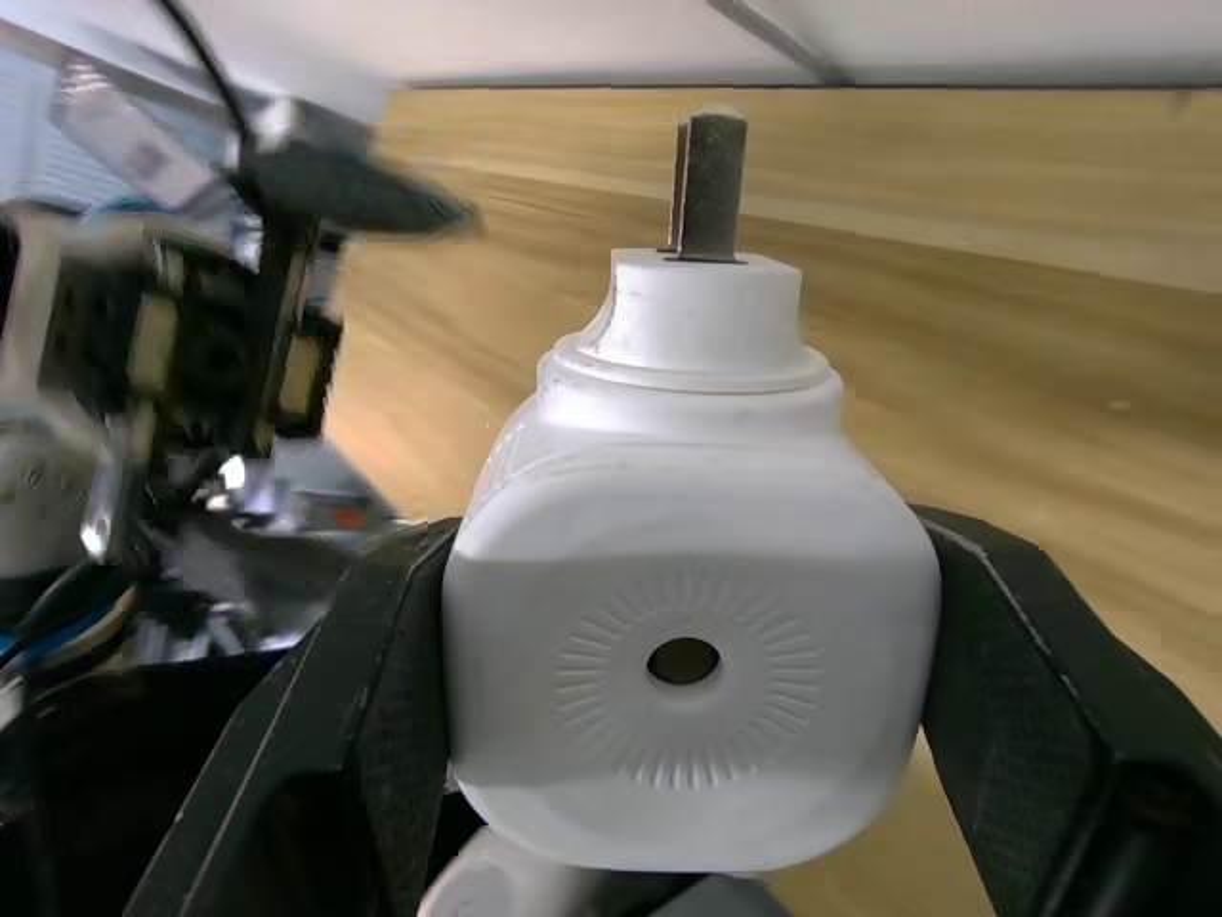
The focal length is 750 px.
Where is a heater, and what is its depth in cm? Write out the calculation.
Position in the image: (688, 652)
Endpoints: (692, 117), (692, 870)
Size in the image = 870 - 117 = 753 px
Actual size ≈ 8.7 cm
Distance from the camera = focal length * actual size / size in the image = 750 * 8.7 / 753 = 8.7 cm
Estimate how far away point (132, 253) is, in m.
0.168
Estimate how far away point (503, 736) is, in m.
0.082
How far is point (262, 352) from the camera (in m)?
0.186
